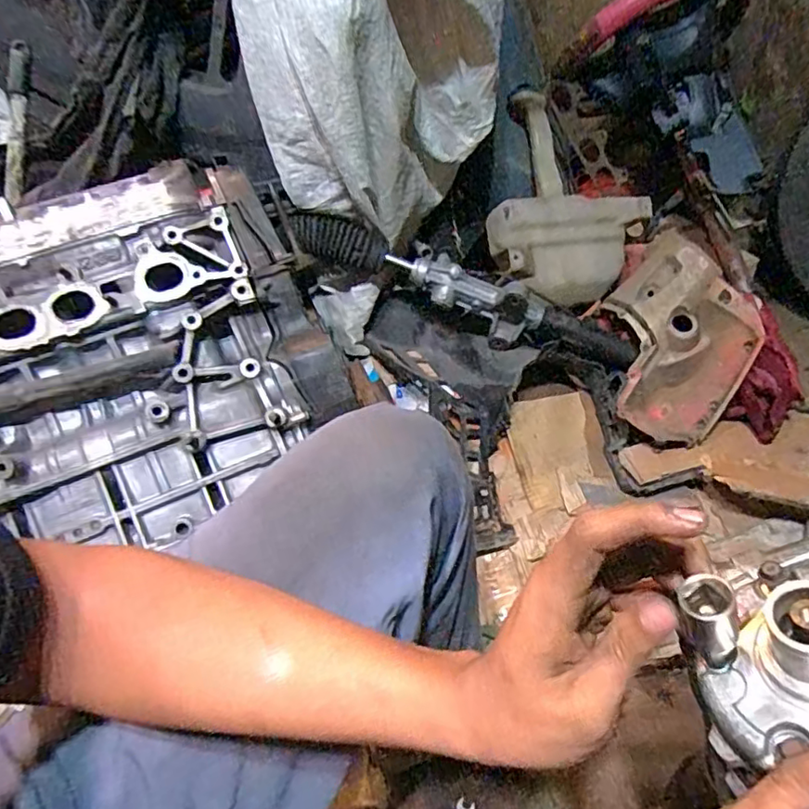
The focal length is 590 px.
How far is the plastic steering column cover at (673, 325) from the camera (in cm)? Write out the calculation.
Endpoints: (726, 280), (618, 416)
Physical size ≈ 29.8 cm
Apparent size = √((726 − 618)² + (416 − 280)²) = 174 px
Distance from the camera = focal length × physical size ÷ apparent size = 590 × 29.8 ÷ 174 = 101.0 cm
